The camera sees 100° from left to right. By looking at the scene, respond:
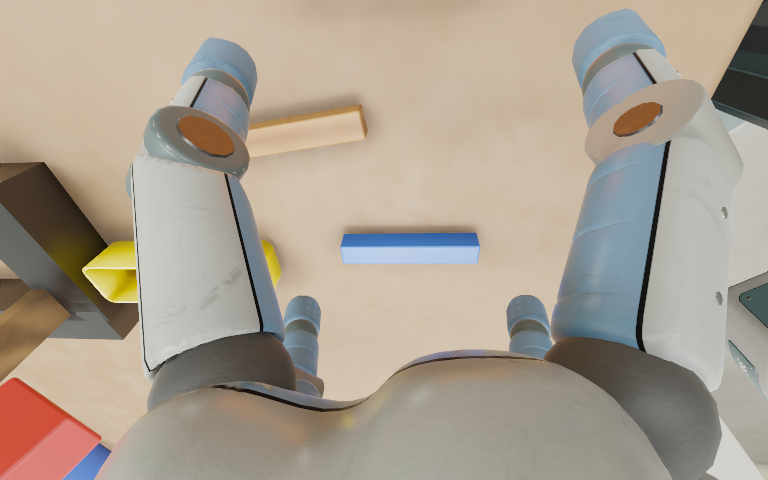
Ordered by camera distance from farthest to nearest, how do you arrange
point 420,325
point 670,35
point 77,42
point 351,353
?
point 351,353
point 420,325
point 77,42
point 670,35

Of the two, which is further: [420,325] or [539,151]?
[420,325]

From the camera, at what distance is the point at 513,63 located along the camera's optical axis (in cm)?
21.9

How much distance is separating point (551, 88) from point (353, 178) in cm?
16.4

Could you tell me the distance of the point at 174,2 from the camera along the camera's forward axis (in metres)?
0.211

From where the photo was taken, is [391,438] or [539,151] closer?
[391,438]

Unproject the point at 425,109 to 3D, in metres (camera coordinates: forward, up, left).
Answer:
(0.241, 0.098, -0.031)

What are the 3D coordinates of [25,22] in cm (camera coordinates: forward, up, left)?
(22.4, 15.2, 25.0)

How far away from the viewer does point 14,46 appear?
23.4cm

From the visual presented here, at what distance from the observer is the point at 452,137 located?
253 millimetres

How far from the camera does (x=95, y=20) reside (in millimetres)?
220

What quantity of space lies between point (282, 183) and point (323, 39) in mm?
122

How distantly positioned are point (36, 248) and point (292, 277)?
0.742ft

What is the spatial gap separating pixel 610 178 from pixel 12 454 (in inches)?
13.73

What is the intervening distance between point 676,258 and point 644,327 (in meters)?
0.012

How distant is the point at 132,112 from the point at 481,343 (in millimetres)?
434

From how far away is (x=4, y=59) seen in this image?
24.0 cm

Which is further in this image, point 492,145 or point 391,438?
point 492,145

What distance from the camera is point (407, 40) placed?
0.215m

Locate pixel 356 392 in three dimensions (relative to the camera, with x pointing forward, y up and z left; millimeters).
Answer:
(519, -246, 44)

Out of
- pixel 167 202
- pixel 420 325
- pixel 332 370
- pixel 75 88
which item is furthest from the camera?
pixel 332 370

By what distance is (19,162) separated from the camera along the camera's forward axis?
295 millimetres

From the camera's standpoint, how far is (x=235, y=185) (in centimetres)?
7.1
